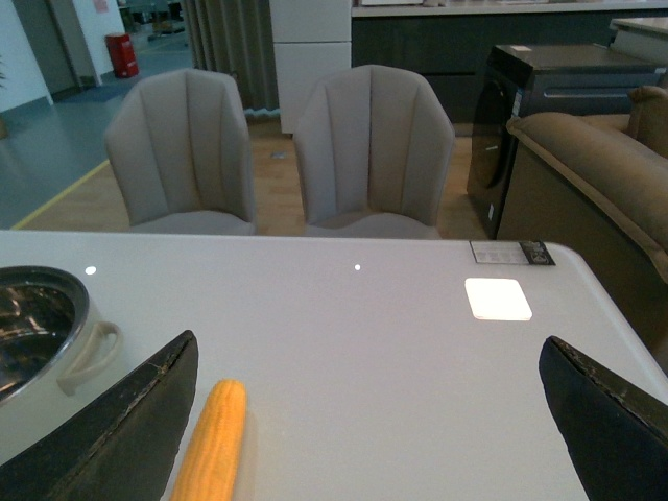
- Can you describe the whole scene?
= Two dark gripper fingers reach over a white table holding a yellow-orange corn-like object and part of a pot with a dark, shiny interior. Two light grey padded chairs stand at the far side of the table, with a brown sofa to the right. Behind them are a dark appliance, cabinets and a curtain.
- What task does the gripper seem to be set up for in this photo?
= It seems to be set up for handling items on a white tabletop, perhaps picking one up.
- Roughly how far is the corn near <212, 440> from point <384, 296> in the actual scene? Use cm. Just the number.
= 35.1
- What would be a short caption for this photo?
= Robot gripper over a white table with corn and a pot
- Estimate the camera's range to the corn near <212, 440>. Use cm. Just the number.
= 38.7
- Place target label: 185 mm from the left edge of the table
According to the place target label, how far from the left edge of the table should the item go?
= The label says it should go 185 mm from the left edge of the table.
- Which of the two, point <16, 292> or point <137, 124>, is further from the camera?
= point <137, 124>
